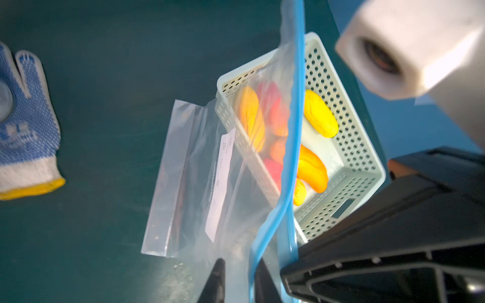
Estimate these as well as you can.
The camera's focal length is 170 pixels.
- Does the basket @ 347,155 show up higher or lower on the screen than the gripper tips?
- higher
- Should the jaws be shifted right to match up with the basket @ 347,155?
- yes
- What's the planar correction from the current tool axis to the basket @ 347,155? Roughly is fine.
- right 10 in, then down 3 in
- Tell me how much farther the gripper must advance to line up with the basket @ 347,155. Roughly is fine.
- approximately 12 in
